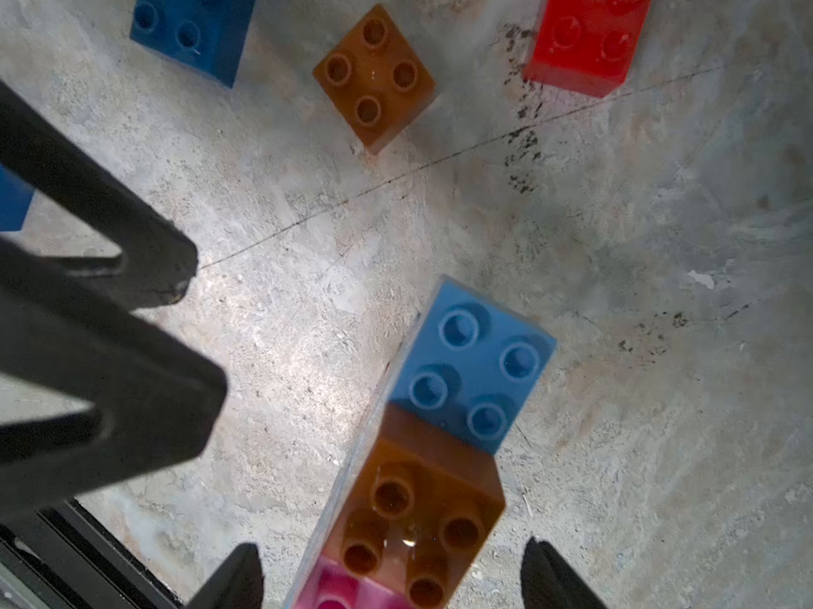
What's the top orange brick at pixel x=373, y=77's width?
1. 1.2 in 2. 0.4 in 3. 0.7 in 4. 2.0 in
1.
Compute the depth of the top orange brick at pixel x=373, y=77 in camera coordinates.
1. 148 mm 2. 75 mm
1.
